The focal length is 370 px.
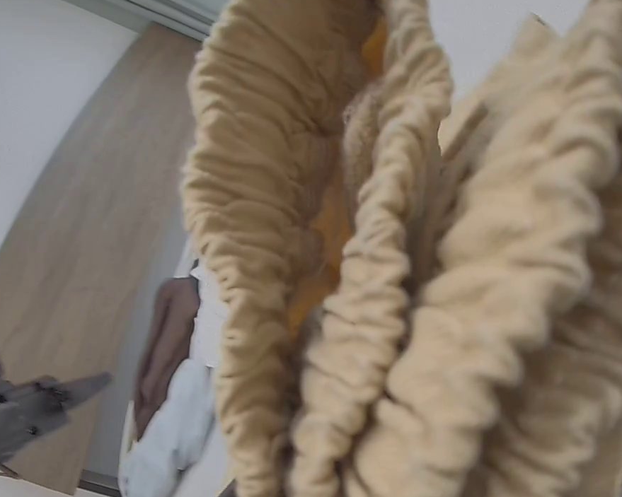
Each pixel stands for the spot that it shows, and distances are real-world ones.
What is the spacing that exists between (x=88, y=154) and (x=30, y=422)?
0.94 m

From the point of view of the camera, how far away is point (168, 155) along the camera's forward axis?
1.09 meters

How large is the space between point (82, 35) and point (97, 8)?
0.13m

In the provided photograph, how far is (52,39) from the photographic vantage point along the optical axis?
1049 millimetres

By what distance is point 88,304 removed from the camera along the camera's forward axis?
86.8 centimetres

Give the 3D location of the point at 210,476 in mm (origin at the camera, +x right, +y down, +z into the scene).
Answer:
(-106, 236, 337)

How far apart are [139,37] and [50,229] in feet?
2.51

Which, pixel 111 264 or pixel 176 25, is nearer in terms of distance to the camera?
pixel 111 264

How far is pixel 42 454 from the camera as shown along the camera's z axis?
0.70 m

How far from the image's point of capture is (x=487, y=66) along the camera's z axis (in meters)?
0.20

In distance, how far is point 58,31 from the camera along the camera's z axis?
3.500ft

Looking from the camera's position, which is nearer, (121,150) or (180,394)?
(180,394)

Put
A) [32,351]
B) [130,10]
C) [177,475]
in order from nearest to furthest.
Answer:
1. [177,475]
2. [32,351]
3. [130,10]

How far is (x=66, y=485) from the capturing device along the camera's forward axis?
699 mm

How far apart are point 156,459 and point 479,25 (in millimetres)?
560

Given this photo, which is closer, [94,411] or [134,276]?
[94,411]

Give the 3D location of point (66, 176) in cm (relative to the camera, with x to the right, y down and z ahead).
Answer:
(-70.0, -20.7, 93.3)

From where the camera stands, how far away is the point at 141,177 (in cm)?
103.2

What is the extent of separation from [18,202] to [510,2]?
1.19 meters

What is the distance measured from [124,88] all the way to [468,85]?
47.40 inches

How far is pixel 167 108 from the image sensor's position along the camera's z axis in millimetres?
1131

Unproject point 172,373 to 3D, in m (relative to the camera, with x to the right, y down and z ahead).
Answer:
(-0.198, 0.176, 0.489)

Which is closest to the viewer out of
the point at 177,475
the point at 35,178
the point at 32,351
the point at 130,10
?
the point at 177,475
